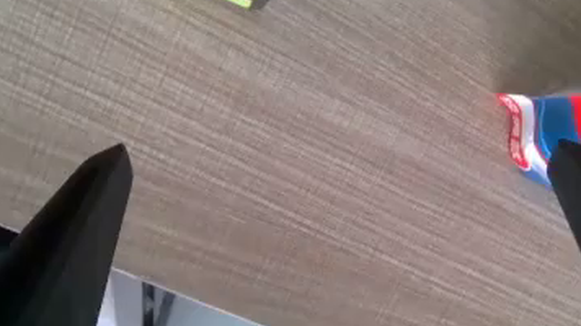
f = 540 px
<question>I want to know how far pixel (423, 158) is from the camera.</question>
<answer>That's 29.8 cm.</answer>
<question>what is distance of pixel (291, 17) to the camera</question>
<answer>It's 27.3 cm away.</answer>
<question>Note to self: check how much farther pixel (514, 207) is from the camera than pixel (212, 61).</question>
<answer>Pixel (514, 207) is 4.1 cm farther back.</answer>
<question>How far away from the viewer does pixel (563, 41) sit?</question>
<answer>29.8 cm or so.</answer>
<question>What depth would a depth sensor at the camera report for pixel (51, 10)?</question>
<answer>Roughly 25.6 cm.</answer>
